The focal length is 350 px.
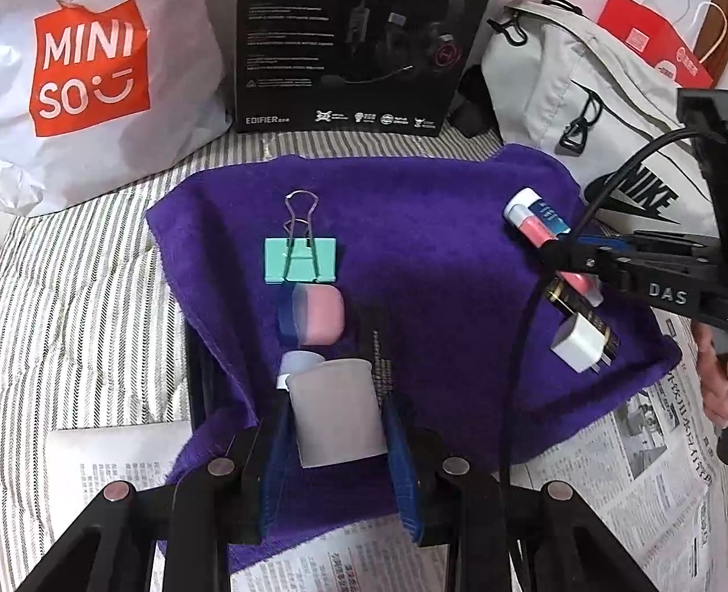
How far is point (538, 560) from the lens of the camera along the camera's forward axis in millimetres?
54

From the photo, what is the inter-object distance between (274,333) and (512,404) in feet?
0.49

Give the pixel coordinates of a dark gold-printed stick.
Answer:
(579, 308)

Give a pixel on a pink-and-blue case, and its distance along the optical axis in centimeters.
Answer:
(310,316), 17.9 centimeters

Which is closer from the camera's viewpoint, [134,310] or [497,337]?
[134,310]

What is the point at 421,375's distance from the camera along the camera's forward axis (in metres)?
0.19

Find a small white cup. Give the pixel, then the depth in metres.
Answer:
(336, 411), 0.100 metres

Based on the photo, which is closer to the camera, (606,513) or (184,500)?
(184,500)

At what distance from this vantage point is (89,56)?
119 mm

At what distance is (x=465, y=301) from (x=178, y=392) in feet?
0.61

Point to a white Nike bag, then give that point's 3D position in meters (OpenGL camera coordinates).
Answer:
(588, 95), at (0.219, 0.192, -0.246)

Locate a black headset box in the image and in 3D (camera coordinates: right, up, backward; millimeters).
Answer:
(359,21), at (1, 224, -223)

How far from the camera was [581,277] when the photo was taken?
0.23 metres

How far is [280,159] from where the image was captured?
22.1cm

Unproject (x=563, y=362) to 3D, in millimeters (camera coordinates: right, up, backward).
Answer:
(142, -45, -218)

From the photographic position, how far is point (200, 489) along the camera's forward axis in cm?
6.5

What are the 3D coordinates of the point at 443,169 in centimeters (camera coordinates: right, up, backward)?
(6.4, 9.9, -26.0)

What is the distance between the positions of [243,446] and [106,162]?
23.6 cm

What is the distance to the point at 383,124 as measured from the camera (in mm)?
323

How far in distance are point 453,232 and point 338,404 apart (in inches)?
7.73

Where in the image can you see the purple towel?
(428, 210)

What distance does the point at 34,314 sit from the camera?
0.16 metres

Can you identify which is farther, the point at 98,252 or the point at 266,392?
the point at 98,252
